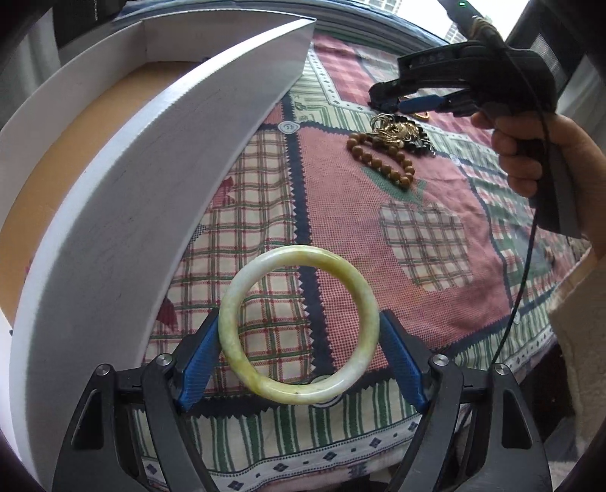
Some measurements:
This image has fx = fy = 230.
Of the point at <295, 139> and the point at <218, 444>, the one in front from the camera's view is the point at <218, 444>.
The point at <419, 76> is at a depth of 127 millimetres.
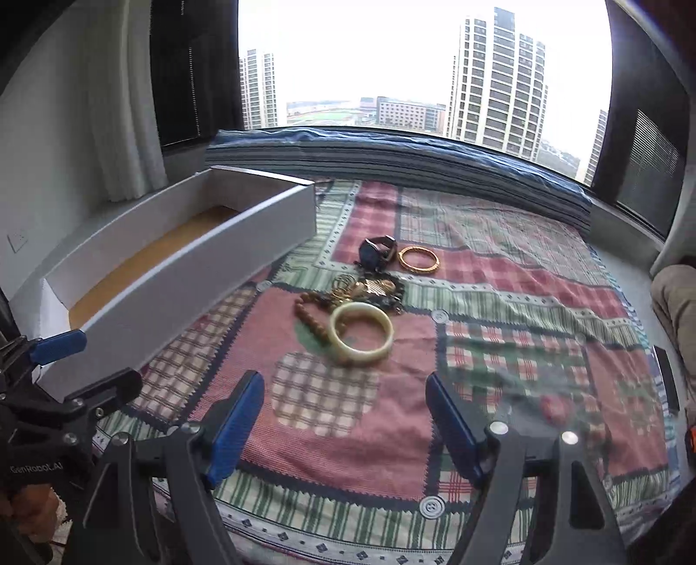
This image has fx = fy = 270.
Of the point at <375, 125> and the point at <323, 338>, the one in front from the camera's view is the point at <323, 338>.
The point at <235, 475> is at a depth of 186 millimetres.
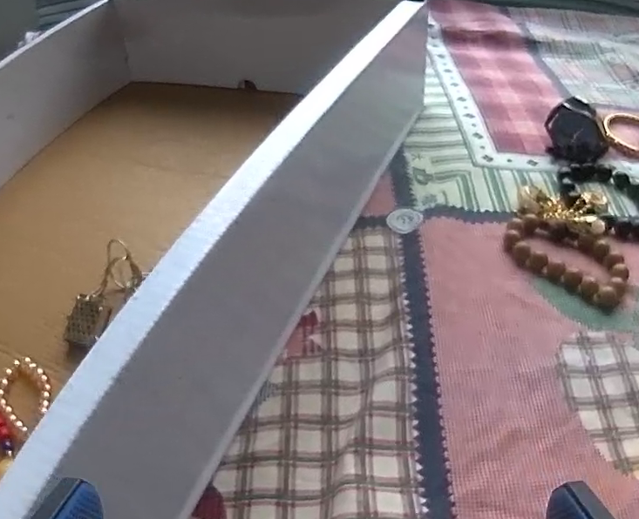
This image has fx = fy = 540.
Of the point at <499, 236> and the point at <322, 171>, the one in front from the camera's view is the point at <322, 171>.
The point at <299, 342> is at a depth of 266 millimetres.
